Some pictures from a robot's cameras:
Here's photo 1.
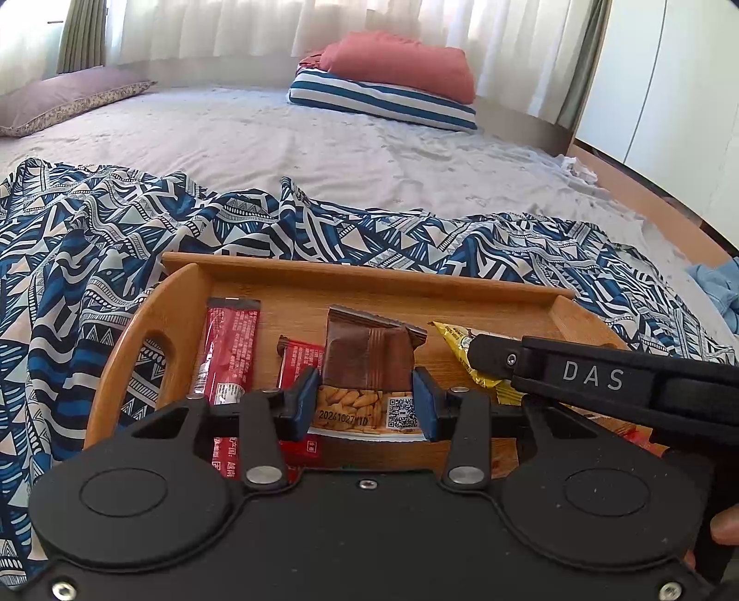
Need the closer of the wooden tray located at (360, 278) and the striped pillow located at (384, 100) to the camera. The wooden tray
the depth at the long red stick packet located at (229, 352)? Around 17.9cm
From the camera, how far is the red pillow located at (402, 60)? Around 95.6cm
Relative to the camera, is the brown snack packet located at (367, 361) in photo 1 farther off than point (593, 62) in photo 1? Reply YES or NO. NO
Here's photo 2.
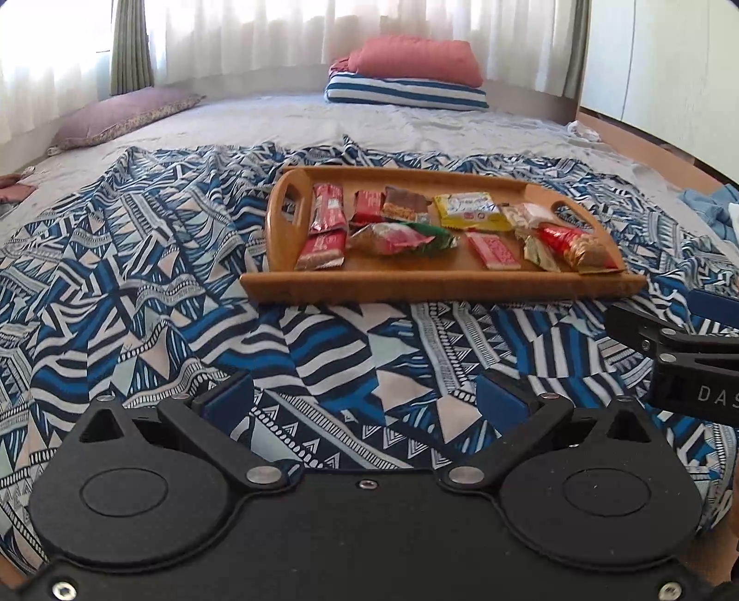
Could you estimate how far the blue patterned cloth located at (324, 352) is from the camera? Around 21.0cm
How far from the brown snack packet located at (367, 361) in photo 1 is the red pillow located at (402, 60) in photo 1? Around 113.4cm
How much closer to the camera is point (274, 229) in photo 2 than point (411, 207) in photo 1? 16.2cm
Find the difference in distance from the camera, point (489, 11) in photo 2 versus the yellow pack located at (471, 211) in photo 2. Around 83.9cm
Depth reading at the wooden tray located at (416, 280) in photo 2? Around 24.3cm
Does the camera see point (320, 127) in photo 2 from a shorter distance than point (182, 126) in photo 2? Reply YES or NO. YES
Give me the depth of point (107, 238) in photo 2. Around 31.2cm
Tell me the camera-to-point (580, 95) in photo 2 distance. Around 127.1cm
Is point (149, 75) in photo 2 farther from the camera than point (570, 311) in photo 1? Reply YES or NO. YES
